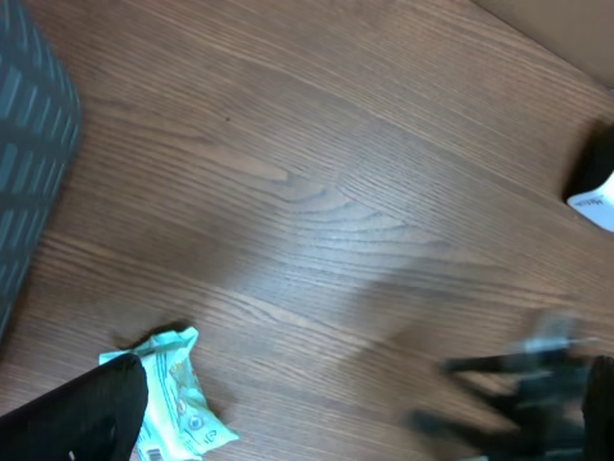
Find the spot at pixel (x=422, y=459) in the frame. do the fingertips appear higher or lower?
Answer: higher
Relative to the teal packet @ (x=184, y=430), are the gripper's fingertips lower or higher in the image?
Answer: higher
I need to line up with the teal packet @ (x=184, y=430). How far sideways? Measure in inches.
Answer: 5.5 inches left
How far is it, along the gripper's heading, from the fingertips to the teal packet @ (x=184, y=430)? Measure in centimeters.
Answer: 15.6 centimeters
